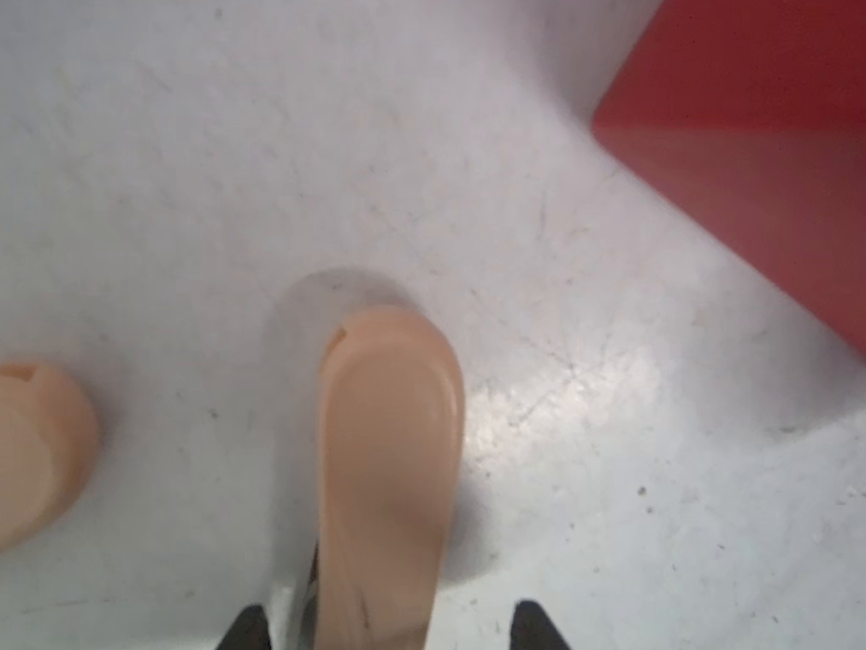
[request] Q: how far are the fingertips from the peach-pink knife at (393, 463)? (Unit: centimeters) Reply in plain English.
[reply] Measured at the fingertips, my distance to the peach-pink knife at (393, 463) is 3.1 centimeters.
